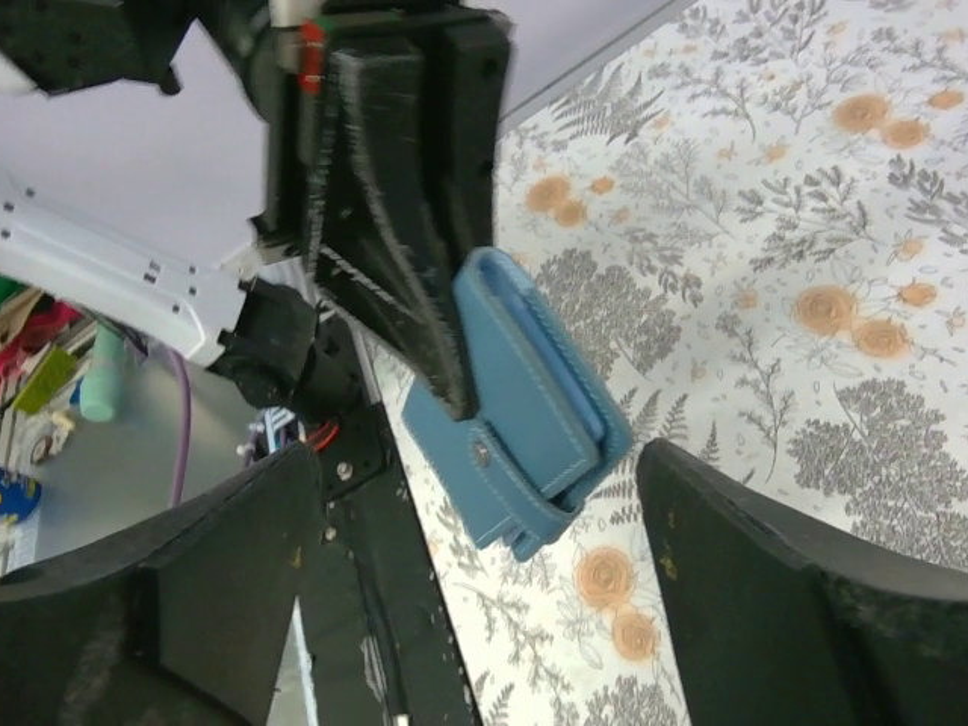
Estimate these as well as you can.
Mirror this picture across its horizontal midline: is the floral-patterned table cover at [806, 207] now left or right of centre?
right
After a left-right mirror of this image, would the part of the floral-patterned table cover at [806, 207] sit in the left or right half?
left
